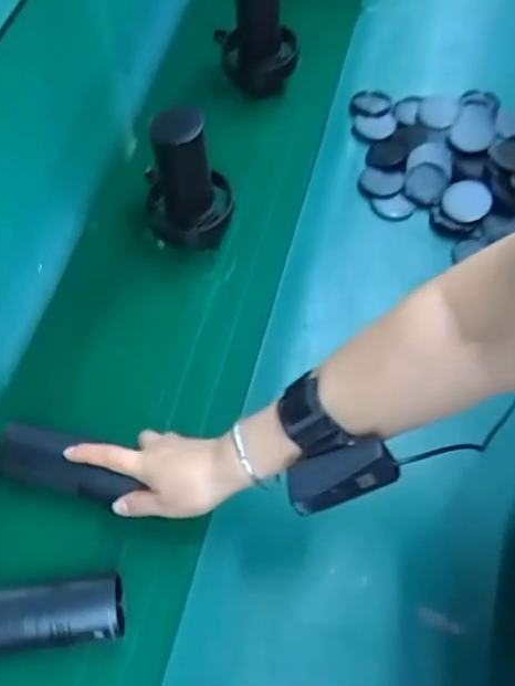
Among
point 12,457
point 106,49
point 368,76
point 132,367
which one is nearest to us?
point 12,457

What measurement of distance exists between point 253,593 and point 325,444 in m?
0.210

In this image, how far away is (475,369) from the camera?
15.57 inches

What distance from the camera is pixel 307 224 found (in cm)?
76.5

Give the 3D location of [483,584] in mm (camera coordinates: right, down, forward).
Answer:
(190, 207, 565)

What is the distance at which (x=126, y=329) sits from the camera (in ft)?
2.880

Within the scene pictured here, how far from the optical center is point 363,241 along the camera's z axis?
0.755m

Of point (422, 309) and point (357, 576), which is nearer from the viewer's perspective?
point (422, 309)

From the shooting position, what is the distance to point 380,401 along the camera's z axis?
0.420m

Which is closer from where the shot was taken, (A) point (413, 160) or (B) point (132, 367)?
(A) point (413, 160)

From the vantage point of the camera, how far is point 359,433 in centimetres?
43.7

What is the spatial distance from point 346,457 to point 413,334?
0.091m

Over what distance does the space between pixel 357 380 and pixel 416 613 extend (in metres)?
0.261

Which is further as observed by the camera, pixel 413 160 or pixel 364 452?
pixel 413 160

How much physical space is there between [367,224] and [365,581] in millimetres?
404

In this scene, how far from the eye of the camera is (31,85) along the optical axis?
4.033 ft

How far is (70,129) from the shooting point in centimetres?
135.2

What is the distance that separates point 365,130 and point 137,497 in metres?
0.570

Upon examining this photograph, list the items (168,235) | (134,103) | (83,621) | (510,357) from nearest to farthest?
(510,357) < (83,621) < (168,235) < (134,103)

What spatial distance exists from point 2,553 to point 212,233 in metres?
0.387

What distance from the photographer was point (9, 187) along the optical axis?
1447 mm

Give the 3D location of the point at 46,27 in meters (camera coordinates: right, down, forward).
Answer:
(-0.390, -0.584, 1.139)

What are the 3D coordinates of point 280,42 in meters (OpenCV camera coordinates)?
(0.027, -0.395, 0.842)
